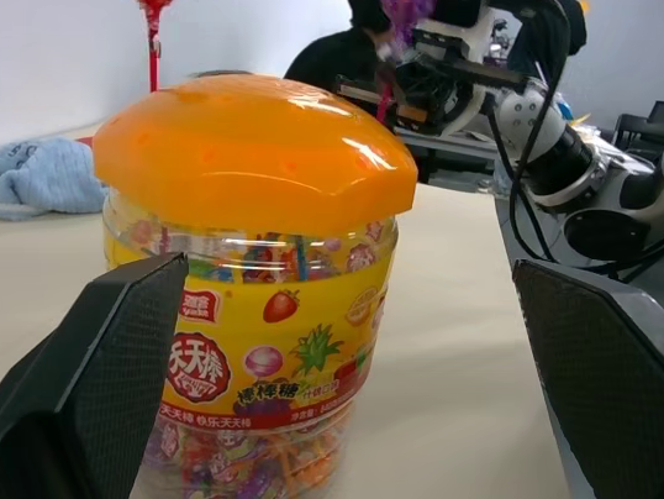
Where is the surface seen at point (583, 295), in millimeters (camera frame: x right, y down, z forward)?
(41, 8, 80)

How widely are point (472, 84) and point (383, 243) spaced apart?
0.20 meters

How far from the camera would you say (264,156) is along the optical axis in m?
0.14

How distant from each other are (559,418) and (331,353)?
9.6cm

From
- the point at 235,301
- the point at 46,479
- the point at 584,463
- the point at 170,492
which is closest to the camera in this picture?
the point at 46,479

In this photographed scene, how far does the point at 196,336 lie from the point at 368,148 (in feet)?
0.27

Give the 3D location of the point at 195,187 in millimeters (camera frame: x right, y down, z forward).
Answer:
(-39, -18, 139)

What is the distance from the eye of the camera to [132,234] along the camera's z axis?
0.16m

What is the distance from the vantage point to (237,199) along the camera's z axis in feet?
0.46

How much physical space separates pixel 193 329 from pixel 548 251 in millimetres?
376

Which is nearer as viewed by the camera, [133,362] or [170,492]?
[133,362]

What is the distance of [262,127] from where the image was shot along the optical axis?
15.1 centimetres

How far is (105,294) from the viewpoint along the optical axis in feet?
0.24

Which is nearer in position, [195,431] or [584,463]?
[584,463]

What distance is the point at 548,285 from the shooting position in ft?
0.30

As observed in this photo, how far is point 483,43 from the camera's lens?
0.32m

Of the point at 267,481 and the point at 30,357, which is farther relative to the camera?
the point at 267,481

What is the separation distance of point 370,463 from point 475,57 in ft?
0.83

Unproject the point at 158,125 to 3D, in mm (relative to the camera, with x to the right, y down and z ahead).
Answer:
(-55, -39, 151)

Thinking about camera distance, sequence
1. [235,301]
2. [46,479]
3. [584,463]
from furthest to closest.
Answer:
[235,301] > [584,463] > [46,479]

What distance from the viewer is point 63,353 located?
61mm

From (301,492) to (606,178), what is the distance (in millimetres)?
337

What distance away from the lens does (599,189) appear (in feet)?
1.31
